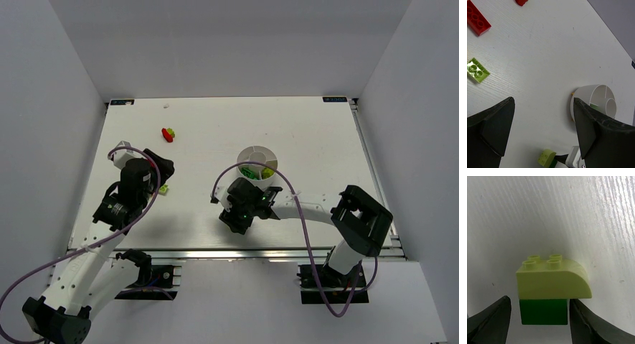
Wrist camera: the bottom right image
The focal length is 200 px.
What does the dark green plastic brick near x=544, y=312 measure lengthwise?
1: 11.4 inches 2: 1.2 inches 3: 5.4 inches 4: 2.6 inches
2
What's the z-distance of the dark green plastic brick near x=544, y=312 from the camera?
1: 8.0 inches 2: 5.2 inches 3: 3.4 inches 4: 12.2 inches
2
